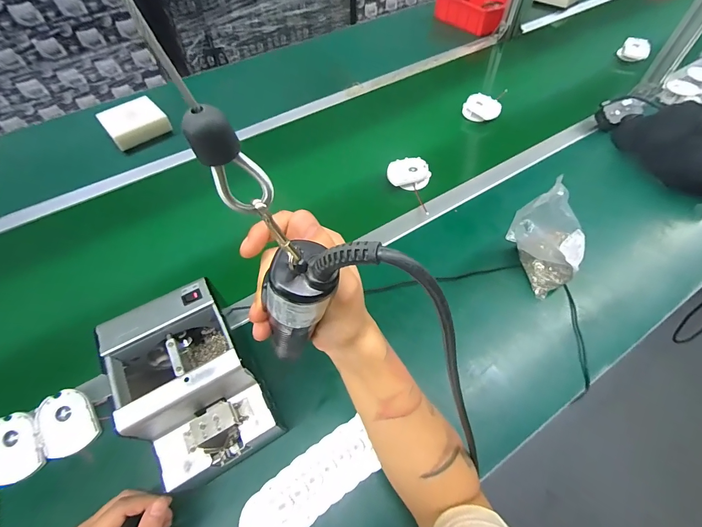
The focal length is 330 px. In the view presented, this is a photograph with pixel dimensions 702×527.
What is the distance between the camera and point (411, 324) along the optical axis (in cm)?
51.6

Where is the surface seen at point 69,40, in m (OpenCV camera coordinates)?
(-1.325, -1.050, 1.570)

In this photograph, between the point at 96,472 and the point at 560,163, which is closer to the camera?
the point at 96,472

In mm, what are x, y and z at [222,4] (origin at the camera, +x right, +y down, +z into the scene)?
(-709, -1430, 1838)

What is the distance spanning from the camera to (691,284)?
0.552 m

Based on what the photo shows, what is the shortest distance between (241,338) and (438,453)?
10.85 inches

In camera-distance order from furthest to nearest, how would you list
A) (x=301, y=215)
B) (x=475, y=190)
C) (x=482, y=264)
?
(x=475, y=190) > (x=482, y=264) > (x=301, y=215)

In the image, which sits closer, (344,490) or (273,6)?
(344,490)

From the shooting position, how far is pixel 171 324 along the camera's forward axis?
36.3 cm

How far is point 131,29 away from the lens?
67.93 inches

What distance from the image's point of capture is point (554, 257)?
1.703 feet

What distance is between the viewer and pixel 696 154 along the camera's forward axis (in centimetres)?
65.6

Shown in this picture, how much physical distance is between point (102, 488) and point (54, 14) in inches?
80.13

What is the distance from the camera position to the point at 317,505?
0.383 metres

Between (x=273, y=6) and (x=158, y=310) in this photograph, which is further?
(x=273, y=6)

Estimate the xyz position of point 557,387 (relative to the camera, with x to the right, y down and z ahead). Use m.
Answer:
(0.292, 0.176, 0.471)

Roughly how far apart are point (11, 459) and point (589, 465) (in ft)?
4.411

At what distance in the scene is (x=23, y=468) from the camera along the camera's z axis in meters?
0.402

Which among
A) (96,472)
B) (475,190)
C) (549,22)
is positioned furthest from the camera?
(549,22)

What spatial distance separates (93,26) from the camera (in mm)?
1585

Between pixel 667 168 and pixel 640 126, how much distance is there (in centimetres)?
10.8

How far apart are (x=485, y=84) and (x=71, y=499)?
1.485 m

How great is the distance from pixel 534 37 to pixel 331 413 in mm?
1333
